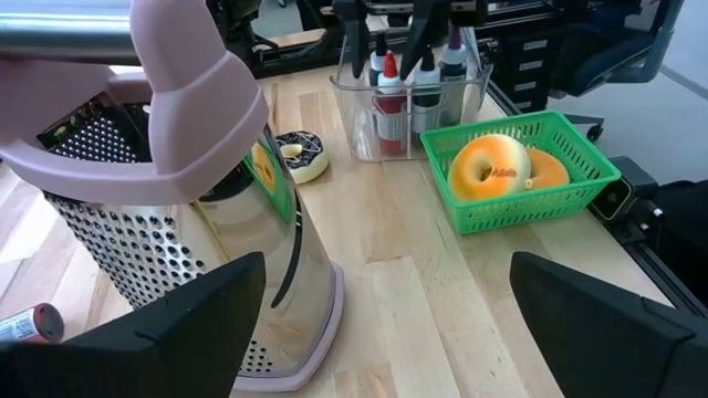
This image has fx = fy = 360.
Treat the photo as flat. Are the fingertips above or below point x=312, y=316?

Above.

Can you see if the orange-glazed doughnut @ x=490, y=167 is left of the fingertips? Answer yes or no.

No.

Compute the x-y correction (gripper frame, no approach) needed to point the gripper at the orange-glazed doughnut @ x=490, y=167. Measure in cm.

Right by 12 centimetres, then down by 3 centimetres.

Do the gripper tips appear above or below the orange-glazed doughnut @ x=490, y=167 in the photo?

Below.

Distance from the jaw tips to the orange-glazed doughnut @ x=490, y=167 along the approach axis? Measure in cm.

Roughly 24 centimetres.

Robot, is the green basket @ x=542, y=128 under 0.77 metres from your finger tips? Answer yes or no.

Yes.

